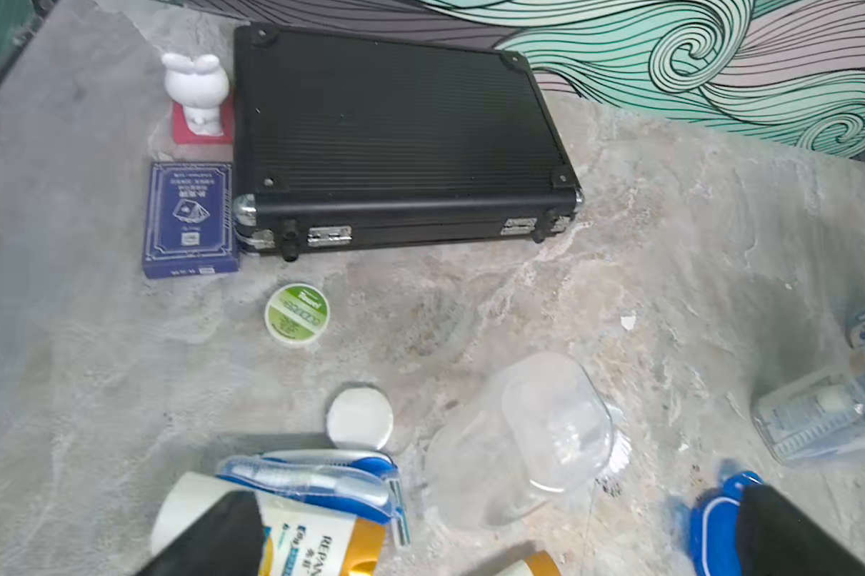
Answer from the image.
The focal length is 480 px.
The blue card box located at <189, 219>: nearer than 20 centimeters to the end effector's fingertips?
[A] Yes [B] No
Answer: [B] No
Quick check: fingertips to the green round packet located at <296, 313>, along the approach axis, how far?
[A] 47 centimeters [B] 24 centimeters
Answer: [B] 24 centimeters
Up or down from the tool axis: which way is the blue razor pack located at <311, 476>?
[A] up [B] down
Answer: [B] down
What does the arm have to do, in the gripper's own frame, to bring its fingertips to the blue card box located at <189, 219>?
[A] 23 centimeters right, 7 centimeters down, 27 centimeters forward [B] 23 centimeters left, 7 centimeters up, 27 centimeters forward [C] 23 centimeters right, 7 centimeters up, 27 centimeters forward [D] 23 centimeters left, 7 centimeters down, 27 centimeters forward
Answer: [D] 23 centimeters left, 7 centimeters down, 27 centimeters forward
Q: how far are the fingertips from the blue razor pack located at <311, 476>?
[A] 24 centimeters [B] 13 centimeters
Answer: [A] 24 centimeters
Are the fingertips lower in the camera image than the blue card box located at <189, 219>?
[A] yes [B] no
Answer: [A] yes
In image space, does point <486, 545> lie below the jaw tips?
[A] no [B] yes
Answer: [B] yes
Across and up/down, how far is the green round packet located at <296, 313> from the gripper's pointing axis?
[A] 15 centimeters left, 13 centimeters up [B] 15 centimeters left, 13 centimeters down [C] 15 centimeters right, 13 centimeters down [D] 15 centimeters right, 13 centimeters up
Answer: [B] 15 centimeters left, 13 centimeters down
